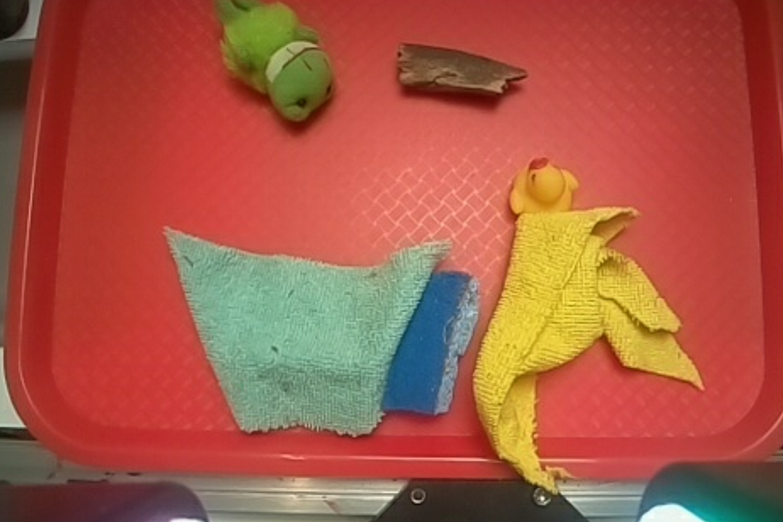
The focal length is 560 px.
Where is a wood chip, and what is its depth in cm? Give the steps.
Location: (458, 70)
Opposite edges: (398, 65), (520, 80)
Size in the image = √((520 − 398)² + (80 − 65)²) = 123 px
Real size ≈ 6.4 cm
Depth = focal length × real size ÷ size in the image = 560 × 6.4 ÷ 123 = 29.1 cm
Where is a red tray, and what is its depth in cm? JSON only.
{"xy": [656, 99], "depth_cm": 29.5}
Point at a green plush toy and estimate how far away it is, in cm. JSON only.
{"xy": [278, 51], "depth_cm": 27.1}
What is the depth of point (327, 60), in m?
0.279
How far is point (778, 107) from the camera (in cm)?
28.1
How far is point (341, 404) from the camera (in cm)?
27.1
